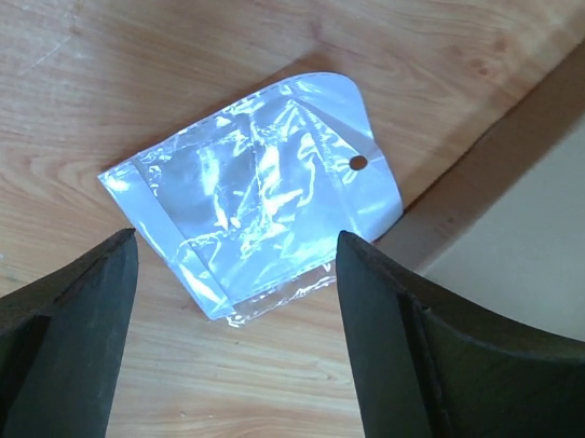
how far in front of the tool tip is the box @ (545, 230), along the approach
About 5.2 centimetres.
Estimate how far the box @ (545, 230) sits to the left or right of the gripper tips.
15.9 centimetres to the right.
